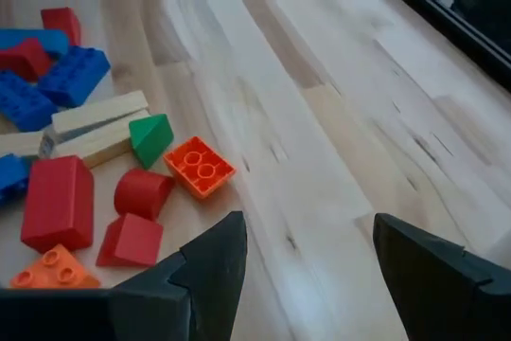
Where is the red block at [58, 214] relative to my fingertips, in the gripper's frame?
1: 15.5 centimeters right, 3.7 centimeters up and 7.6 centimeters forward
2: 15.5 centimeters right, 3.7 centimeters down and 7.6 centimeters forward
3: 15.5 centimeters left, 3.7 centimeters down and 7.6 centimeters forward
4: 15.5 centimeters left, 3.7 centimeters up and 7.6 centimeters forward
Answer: 3
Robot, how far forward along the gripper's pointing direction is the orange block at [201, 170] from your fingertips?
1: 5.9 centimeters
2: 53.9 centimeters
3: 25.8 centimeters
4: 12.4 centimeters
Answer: 4
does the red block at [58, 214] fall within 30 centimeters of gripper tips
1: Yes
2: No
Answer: 1
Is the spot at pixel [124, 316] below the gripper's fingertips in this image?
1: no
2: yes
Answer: 2
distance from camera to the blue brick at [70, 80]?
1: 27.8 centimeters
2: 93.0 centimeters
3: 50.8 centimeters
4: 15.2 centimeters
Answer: 1
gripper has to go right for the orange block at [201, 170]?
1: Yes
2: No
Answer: 2
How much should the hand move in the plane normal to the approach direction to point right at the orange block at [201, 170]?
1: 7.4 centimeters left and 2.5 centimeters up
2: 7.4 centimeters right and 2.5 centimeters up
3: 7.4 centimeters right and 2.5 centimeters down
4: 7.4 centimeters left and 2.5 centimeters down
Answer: 4
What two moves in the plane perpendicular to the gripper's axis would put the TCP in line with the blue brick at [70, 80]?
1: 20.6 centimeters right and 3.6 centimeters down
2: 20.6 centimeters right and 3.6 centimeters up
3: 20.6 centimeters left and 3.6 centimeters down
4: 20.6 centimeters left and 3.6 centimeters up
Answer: 4
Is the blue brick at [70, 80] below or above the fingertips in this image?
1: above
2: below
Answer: 1
